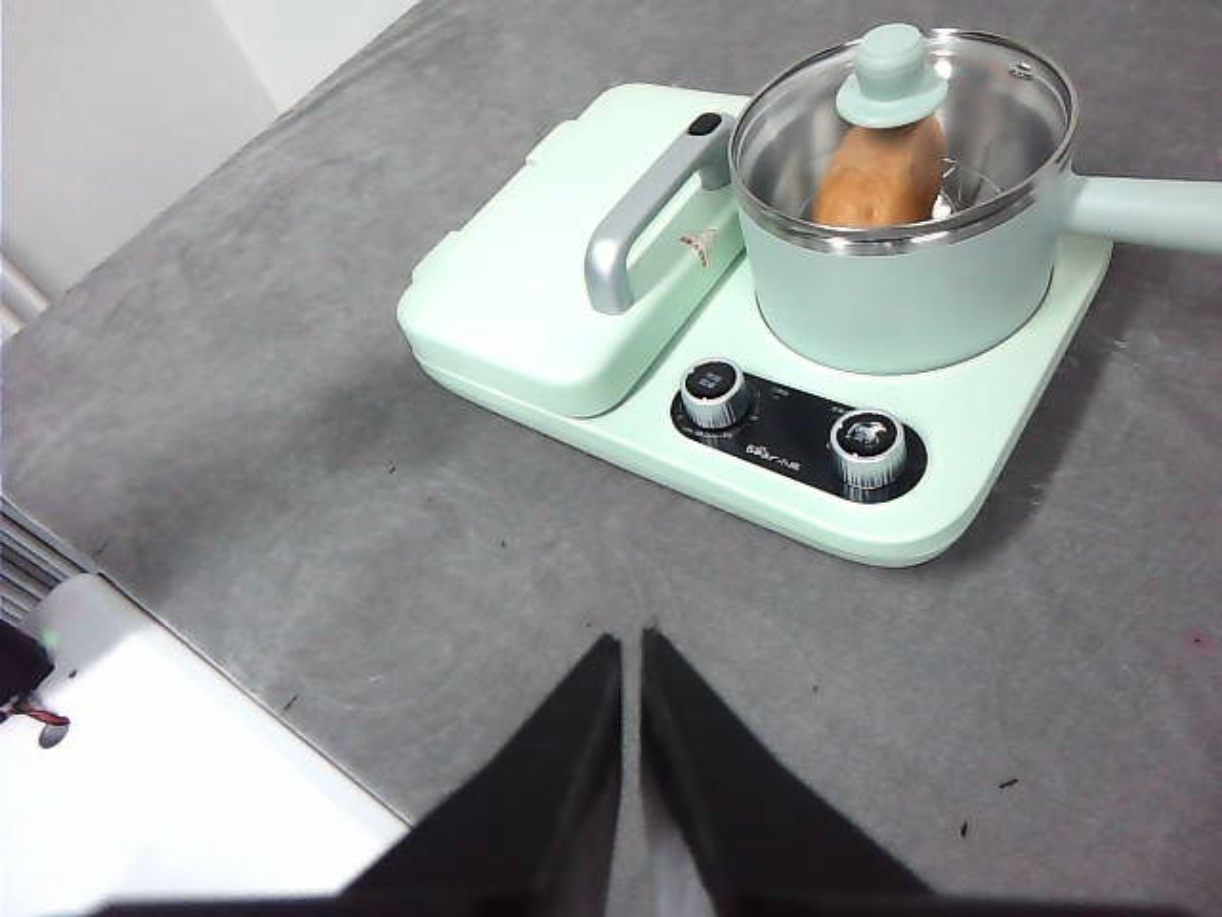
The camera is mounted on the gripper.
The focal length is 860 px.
<question>Measure the width of the knob at (867, 438) from the image. Give it in mm. Roughly is fine. Tell me briefly.</question>
<answer>My estimate is 33 mm.</answer>
